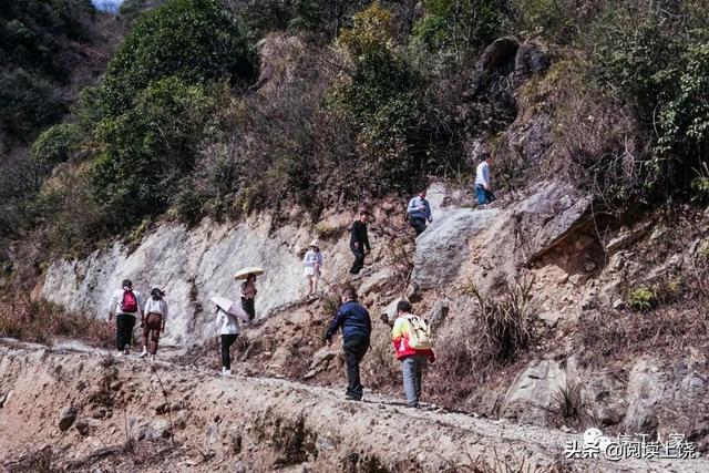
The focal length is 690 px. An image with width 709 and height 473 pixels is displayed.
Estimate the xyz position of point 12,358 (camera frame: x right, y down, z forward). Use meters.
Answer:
(-6.81, 2.43, 13.70)

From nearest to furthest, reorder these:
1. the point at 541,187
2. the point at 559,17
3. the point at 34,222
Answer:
the point at 541,187 → the point at 559,17 → the point at 34,222

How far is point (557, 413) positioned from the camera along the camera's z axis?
7.95 m

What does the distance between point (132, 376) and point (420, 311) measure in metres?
4.74

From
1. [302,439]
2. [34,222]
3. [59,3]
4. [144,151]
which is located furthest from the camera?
[59,3]

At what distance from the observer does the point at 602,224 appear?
9805 millimetres

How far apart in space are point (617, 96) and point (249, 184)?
10571 millimetres

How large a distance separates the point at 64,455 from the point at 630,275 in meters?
8.60

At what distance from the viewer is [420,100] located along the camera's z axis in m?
16.0

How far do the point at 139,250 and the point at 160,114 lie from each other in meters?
4.18

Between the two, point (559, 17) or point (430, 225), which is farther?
point (559, 17)

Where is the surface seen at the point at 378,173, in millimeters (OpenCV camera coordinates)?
(544, -1441, 15688)

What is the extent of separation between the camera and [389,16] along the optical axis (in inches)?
763

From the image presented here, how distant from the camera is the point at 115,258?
2100cm

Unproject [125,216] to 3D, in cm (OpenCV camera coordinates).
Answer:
(-722, -63, 2170)

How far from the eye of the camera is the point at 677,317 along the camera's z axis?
788 cm

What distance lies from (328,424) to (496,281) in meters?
3.97

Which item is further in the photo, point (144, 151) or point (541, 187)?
point (144, 151)

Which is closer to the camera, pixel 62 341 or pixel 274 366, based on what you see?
pixel 274 366

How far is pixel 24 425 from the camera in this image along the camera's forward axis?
39.2ft

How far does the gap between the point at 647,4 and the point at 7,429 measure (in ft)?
43.7

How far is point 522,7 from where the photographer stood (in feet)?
53.7

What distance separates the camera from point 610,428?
7445mm
